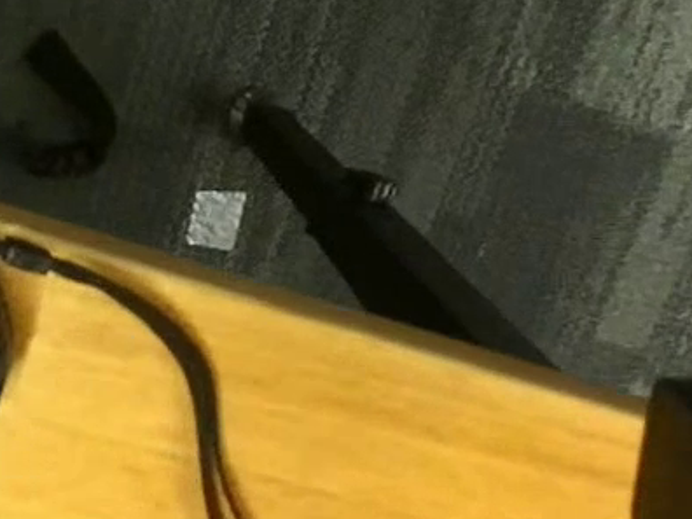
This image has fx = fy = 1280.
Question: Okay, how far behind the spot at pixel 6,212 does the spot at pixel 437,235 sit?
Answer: 3.5 ft

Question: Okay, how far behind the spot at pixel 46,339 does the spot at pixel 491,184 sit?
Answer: 3.5 ft

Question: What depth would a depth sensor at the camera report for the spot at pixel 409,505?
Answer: 1.2 ft

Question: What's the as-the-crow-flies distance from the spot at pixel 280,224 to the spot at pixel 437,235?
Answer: 0.6 ft

